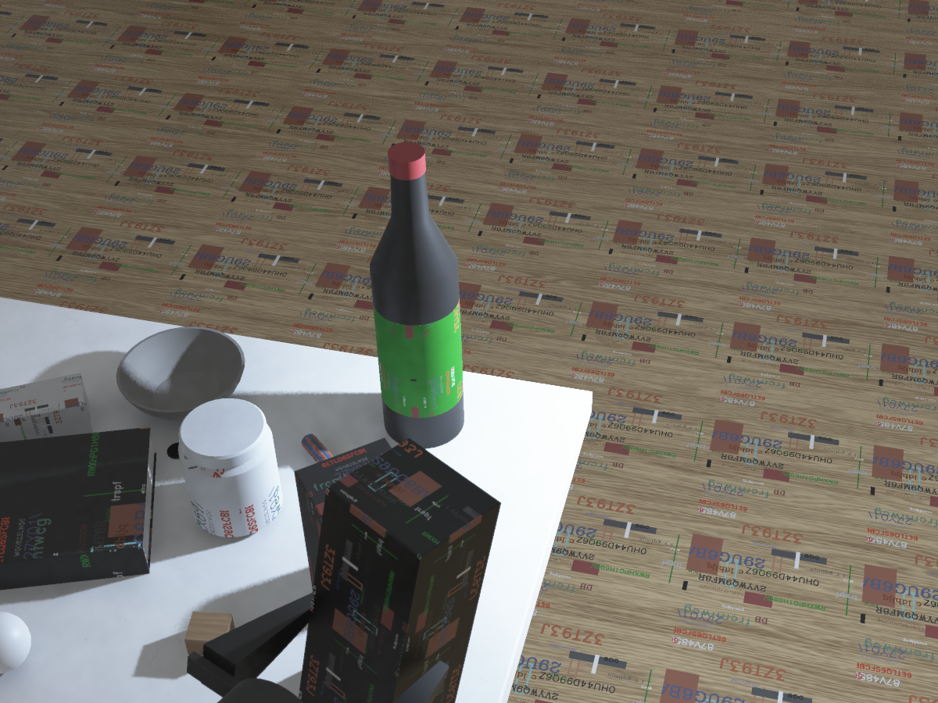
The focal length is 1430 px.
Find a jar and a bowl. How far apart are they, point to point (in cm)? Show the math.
Jar: at (230, 467), depth ≈ 118.8 cm
Bowl: at (180, 371), depth ≈ 140.3 cm
Offset across the image ≈ 11.4 cm
Depth offset = 140.3 - 118.8 = 21.5 cm
Total distance = √(offset across the image² + depth offset²) = √(11.4² + 21.5²) = 24.3 cm
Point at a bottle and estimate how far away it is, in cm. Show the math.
Location: (417, 312)
Opposite edges: (372, 297), (458, 292)
Size in the image = √((458 - 372)² + (297 - 292)²) = 86 px
True size ≈ 7.4 cm
Depth = focal length · true size / size in the image = 1430 · 7.4 / 86 = 123.0 cm
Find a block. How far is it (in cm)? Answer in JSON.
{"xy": [206, 629], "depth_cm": 114.9}
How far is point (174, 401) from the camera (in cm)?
137.4
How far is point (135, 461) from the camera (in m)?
1.273
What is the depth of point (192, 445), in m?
1.191
